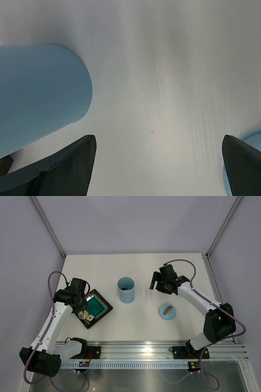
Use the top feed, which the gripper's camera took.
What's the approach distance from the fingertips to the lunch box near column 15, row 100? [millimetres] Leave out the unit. 54
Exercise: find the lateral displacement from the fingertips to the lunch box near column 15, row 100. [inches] left by 4.6
